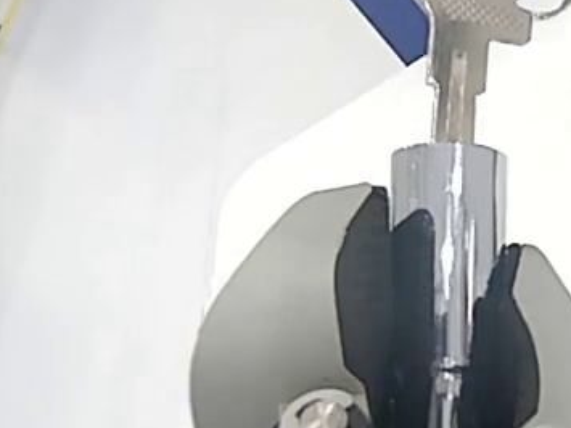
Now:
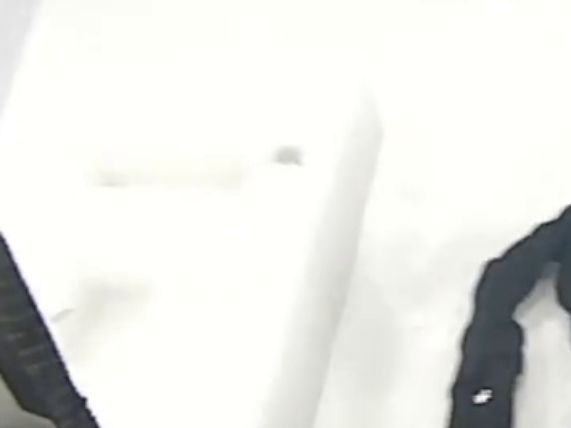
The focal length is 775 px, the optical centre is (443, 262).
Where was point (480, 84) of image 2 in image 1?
[547, 245]
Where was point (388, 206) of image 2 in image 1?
hidden
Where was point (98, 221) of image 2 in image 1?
out of view
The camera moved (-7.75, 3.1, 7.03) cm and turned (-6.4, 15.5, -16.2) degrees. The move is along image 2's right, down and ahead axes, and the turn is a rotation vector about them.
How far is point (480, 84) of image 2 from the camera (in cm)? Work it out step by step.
In image 1: (547, 245)
Lens distortion: small
Corrected for the turn = (547, 245) rotated by (6.4, -15.5, 16.2) degrees = (352, 159)
Parallax in x = 352 - 480 = -128 px
Pixels from centre = 352 - 443 = -91 px
Depth = (focal length * move right - pixels from centre * move ahead) / parallax = (775 * (-7.75) - (-91) * 7.03) / (-128) = (-6006.25 - (-639.73)) / (-128) = -5366.52 / (-128) = 41.9 cm
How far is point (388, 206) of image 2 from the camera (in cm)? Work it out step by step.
In image 1: hidden, so can't triangulate
Depth by eye ~ 38.5 cm
